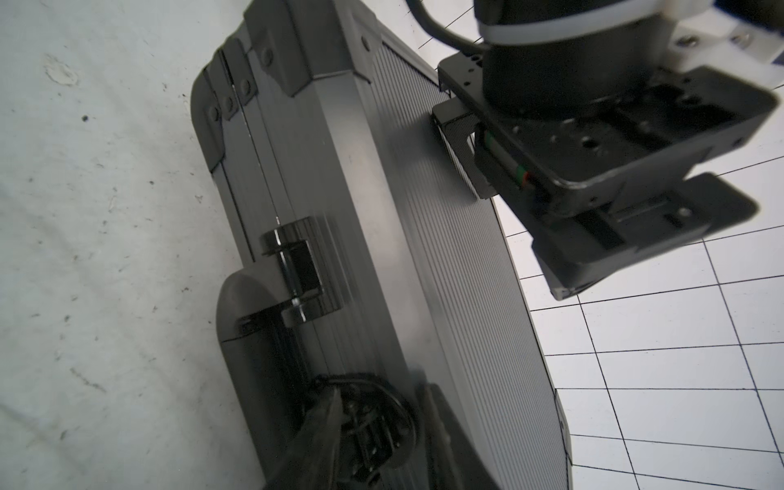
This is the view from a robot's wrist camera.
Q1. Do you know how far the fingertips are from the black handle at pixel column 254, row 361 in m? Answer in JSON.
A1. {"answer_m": 0.061}

